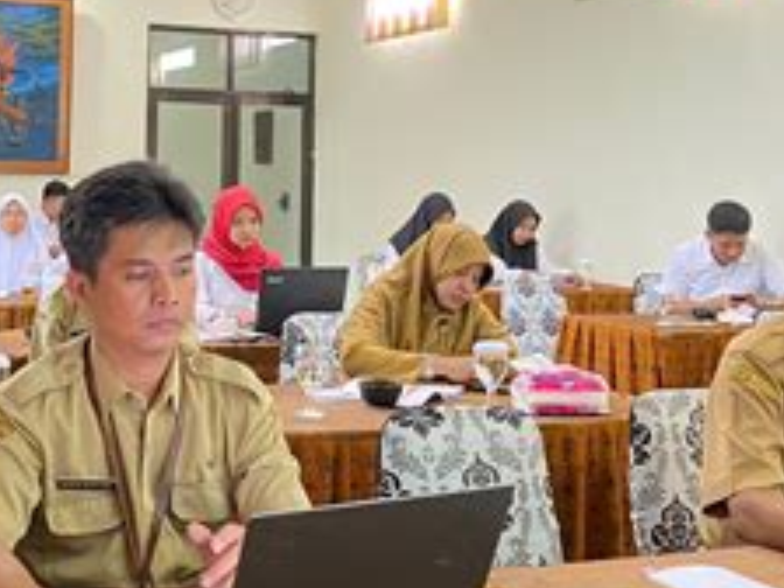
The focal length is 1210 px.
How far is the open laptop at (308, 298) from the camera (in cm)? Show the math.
Edge pixels: (257, 300), (346, 300)
Physical span ≈ 33.4 cm
Span in pixels = 346 − 257 = 89 px
Distance = focal length × physical span / span in pixels = 1210 × 33.4 / 89 = 454.1 cm
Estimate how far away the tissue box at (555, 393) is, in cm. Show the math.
Edge pixels: (511, 390), (610, 390)
Physical span ≈ 25.8 cm
Span in pixels = 610 − 511 = 99 px
Distance = focal length × physical span / span in pixels = 1210 × 25.8 / 99 = 315.3 cm
